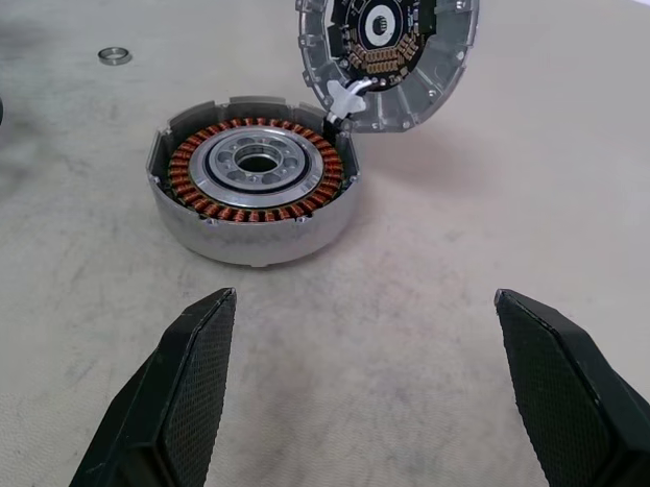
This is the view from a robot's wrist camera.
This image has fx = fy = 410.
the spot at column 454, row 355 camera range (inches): 6.0
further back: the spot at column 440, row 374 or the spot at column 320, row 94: spot at column 320, row 94
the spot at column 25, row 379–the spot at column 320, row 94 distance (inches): 6.4
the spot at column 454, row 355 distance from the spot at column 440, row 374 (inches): 0.4
